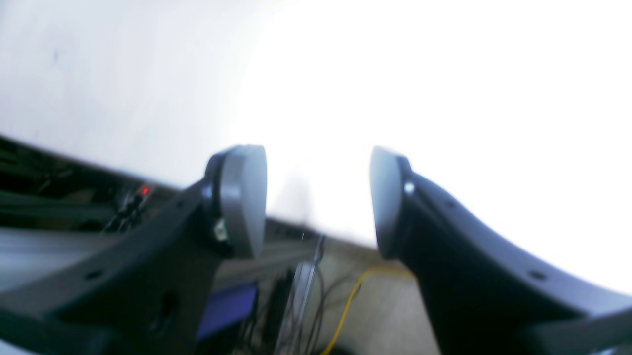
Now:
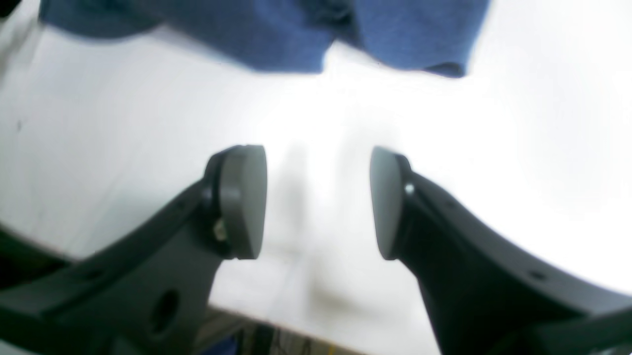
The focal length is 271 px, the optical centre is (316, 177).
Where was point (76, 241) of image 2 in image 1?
[118, 158]
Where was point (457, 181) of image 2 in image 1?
[493, 86]
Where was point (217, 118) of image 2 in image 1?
[251, 38]
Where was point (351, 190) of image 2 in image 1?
[383, 99]
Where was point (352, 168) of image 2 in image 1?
[385, 78]
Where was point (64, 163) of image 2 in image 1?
[106, 88]
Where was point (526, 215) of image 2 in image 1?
[565, 116]
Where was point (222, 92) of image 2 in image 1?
[256, 14]
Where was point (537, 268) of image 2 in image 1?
on the gripper
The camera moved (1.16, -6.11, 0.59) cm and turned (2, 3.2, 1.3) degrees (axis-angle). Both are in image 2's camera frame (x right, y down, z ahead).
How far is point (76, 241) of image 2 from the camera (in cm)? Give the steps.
Same point in image 1: (118, 158)
Lens distortion: small
Without the rotation = (118, 158) rotated by (-2, -3.2, -1.3) degrees = (94, 172)
Parallax in y = 172 − 241 = -69 px
Pixels from centre = 172 − 177 = -5 px
Depth = (focal length × move down − pixels from centre × move ahead) ÷ parallax = (271 × (-6.11) − (-5) × 0.59) ÷ (-69) = (-1655.81 − (-2.95)) ÷ (-69) = -1652.86 ÷ (-69) = 24.0 cm
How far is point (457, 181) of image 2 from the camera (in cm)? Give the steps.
Same point in image 1: (493, 86)
Lens distortion: small
Without the rotation = (493, 86) rotated by (-2, -3.2, -1.3) degrees = (468, 96)
Parallax in y = 96 − 181 = -85 px
Pixels from centre = 96 − 177 = -81 px
Depth = (focal length × move down − pixels from centre × move ahead) ÷ parallax = (271 × (-6.11) − (-81) × 0.59) ÷ (-85) = (-1655.81 − (-47.79)) ÷ (-85) = -1608.02 ÷ (-85) = 18.9 cm
